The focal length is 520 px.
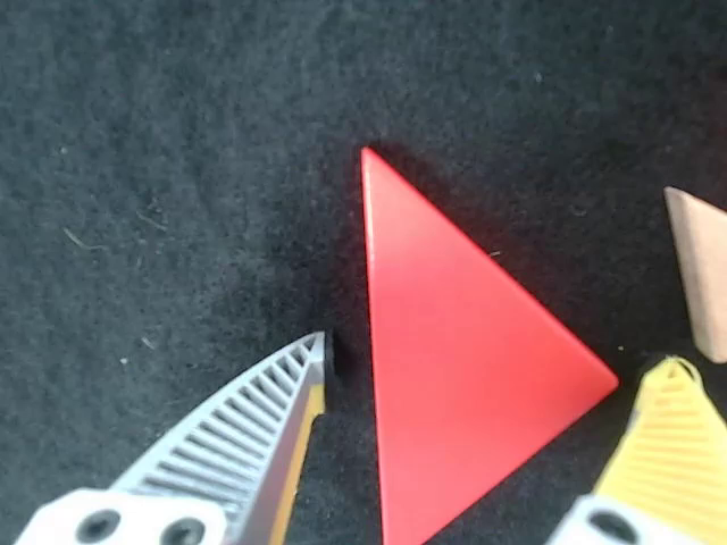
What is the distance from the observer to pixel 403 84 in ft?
0.31

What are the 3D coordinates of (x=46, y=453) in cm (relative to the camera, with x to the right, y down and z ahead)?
(-7.4, 4.5, 12.5)

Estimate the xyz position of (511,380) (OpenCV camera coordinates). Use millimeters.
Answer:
(33, 24, 107)

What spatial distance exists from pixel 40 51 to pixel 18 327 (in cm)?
5.9

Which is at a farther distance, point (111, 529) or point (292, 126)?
point (292, 126)

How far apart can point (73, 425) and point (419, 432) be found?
0.08 m

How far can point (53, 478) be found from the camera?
127 mm

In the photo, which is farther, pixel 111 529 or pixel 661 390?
pixel 661 390

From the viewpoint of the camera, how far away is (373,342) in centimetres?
10.7

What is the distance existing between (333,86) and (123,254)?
0.06m

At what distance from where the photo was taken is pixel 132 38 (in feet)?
0.31

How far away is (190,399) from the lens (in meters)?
0.12

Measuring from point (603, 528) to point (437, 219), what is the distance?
0.06m

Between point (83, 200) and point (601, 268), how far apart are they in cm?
10.4

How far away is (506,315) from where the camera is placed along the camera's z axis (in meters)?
0.10

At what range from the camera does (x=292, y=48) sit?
0.304 ft

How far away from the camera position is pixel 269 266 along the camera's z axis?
0.11 meters

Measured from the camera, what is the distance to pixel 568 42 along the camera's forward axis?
89mm

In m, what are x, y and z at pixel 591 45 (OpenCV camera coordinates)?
(0.041, -0.038, 0.089)

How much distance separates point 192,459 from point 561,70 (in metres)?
0.09
